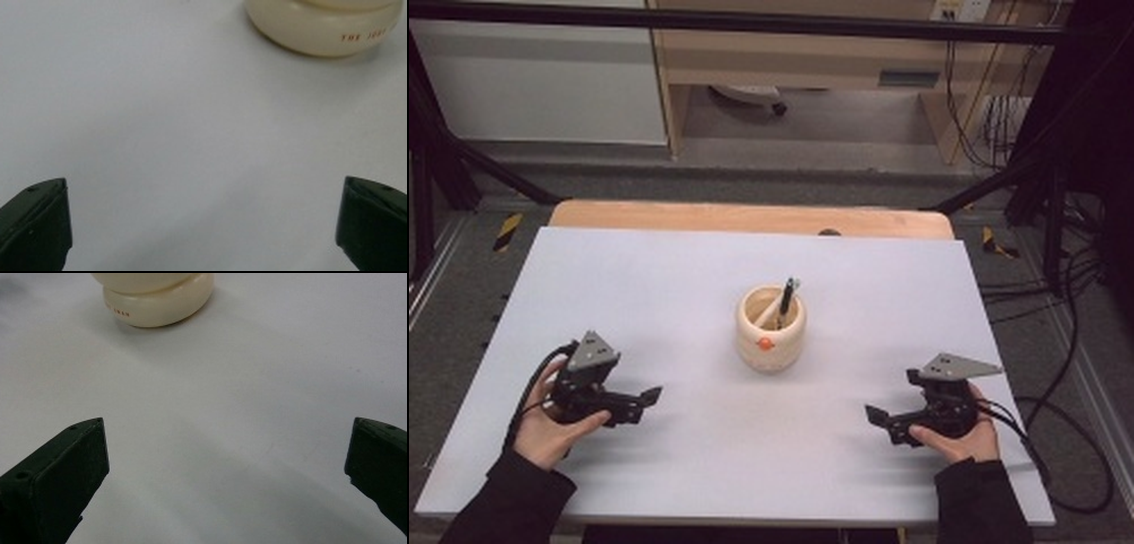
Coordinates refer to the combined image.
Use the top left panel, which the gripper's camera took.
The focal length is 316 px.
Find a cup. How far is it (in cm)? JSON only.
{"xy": [328, 25], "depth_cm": 18.6}
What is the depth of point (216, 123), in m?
0.175
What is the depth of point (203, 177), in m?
0.156
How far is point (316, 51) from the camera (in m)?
0.202
